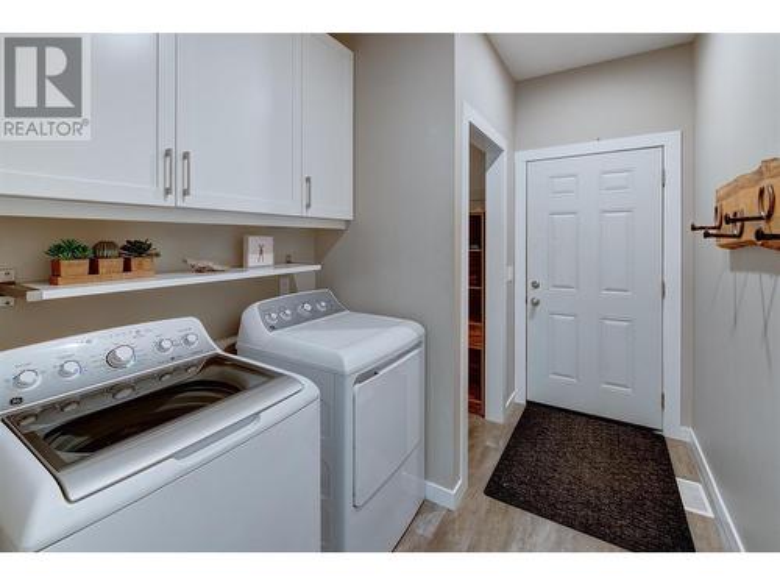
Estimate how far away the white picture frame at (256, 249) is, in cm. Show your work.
Endpoints: (258, 235), (258, 267)
True size ≈ 15.2 cm
Apparent size = 267 - 235 = 32 px
Focal length ≈ 390 px
Depth = focal length · true size / apparent size = 390 · 15.2 / 32 = 185.2 cm
